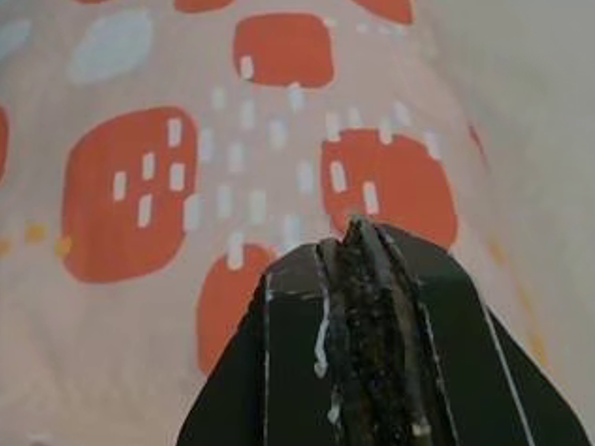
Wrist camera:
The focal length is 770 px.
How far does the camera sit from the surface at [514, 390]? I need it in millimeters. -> Around 71 millimeters.
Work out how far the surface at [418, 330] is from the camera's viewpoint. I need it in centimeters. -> The surface at [418, 330] sits about 7.6 centimeters away.
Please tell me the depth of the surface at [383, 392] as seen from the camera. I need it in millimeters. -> Looks like 71 millimeters.
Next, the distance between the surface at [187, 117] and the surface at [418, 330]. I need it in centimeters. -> Straight line: 30.6 centimeters.
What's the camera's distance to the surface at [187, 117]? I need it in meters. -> Close to 0.368 meters.
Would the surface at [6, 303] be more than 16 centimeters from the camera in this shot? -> Yes
